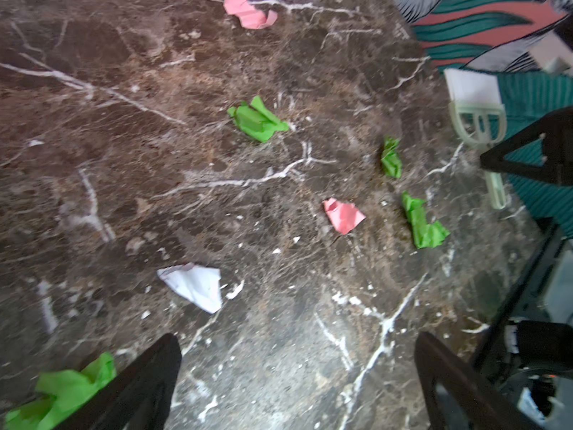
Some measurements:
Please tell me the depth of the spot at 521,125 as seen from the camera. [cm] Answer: 47.0 cm
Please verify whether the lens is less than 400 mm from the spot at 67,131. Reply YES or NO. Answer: YES
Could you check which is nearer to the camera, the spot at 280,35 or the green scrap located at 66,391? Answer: The green scrap located at 66,391
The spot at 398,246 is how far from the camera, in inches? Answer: 13.2 in
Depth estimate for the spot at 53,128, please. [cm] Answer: 23.2 cm
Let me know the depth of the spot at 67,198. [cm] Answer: 22.3 cm
